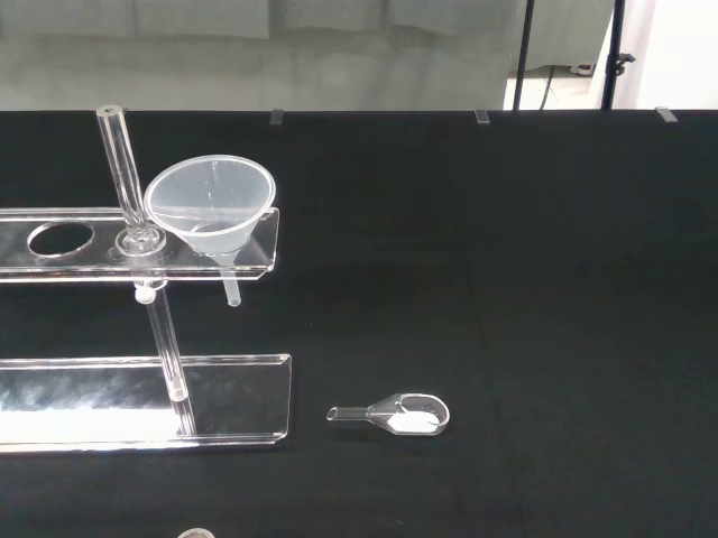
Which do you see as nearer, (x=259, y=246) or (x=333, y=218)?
(x=259, y=246)

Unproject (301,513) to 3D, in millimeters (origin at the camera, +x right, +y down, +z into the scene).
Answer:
(-48, 191, 539)

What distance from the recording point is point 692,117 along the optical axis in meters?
1.06

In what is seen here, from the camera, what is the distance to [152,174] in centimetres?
90.1

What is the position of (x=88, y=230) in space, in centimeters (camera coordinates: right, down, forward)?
(-20.7, -3.0, 52.1)

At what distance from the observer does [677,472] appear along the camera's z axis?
1.889 ft

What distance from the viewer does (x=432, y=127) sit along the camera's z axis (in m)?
1.02

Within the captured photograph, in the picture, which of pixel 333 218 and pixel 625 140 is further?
pixel 625 140

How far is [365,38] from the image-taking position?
4.292 feet

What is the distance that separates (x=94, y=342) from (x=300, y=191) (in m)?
0.33

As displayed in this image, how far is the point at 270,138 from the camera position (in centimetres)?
98.2

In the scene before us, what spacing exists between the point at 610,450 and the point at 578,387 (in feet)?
0.23

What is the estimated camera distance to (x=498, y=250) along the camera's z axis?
2.617ft

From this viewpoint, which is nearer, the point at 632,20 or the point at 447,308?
the point at 447,308

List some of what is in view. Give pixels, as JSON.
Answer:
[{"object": "little clear scoop", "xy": [393, 415]}, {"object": "transparent funnel stand", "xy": [135, 241]}, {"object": "small round flask", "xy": [194, 534]}]

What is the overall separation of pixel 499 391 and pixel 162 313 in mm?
310

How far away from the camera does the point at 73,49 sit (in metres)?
1.29

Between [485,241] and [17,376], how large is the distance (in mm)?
511
